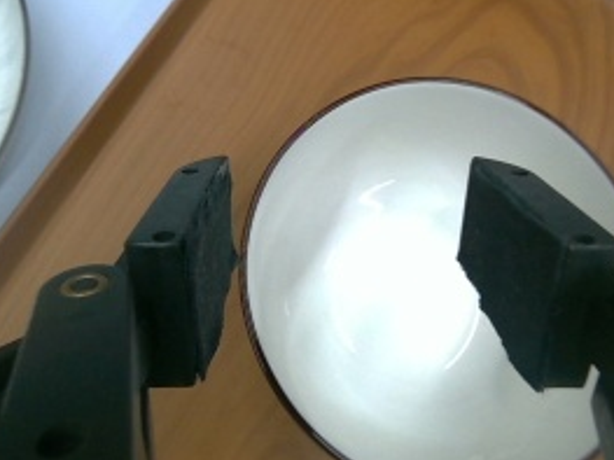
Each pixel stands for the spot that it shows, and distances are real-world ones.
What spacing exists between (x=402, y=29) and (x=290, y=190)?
0.125 meters

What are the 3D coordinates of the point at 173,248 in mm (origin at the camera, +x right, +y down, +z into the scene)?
(-21, 3, 79)

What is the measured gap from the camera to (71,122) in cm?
20.3

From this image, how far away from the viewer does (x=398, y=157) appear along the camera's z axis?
0.165 m

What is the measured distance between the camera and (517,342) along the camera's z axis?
93 mm

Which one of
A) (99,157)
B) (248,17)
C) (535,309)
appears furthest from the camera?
(248,17)

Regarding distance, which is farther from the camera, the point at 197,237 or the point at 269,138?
the point at 269,138

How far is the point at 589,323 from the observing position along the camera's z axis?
82mm

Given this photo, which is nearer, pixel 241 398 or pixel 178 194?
pixel 178 194

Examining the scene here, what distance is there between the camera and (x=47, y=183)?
18.4 cm

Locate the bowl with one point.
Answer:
[370, 328]

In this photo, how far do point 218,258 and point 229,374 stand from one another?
9.3 centimetres

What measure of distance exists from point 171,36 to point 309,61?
0.058m

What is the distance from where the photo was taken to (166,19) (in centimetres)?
20.4

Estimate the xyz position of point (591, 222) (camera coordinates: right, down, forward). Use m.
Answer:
(0.047, -0.001, 0.083)

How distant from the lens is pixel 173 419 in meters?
0.179

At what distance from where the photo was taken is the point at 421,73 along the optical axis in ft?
0.736

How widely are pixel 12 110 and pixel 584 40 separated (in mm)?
248
